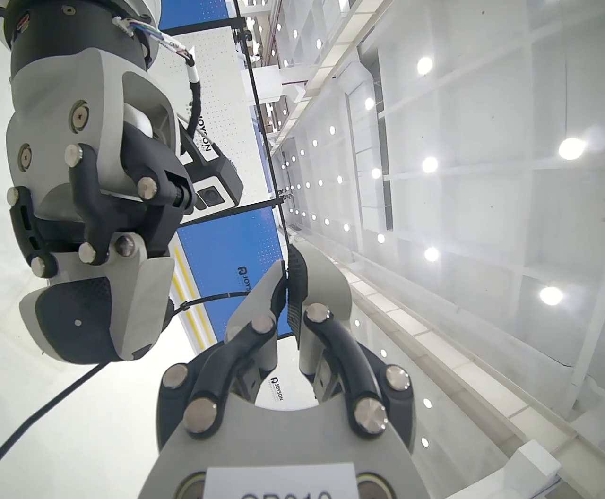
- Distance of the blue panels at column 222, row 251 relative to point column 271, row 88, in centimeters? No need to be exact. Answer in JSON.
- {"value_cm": 404}
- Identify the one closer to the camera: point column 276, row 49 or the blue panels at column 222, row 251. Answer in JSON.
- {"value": "blue panels at column 222, row 251"}
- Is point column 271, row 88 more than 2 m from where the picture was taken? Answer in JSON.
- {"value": true}
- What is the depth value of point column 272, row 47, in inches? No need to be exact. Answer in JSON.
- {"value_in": 202}
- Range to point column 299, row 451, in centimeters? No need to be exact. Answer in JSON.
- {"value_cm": 6}
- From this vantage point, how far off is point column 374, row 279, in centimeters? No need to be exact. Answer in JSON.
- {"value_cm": 574}
